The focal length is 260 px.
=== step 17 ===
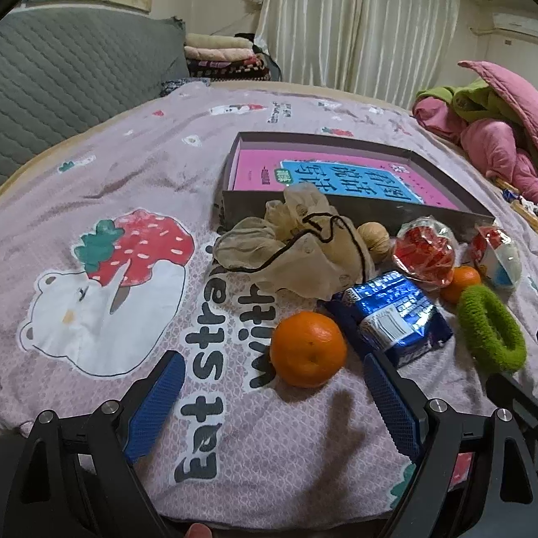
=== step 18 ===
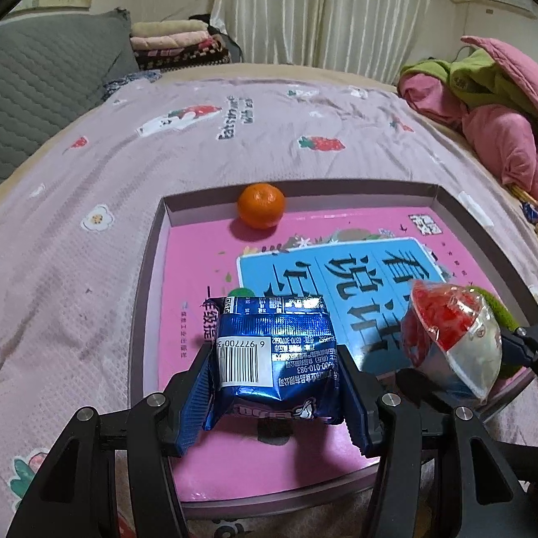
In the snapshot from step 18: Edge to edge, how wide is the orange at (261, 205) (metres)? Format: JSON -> {"value_m": 0.039}
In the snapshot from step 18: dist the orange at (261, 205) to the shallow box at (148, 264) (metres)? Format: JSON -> {"value_m": 0.096}
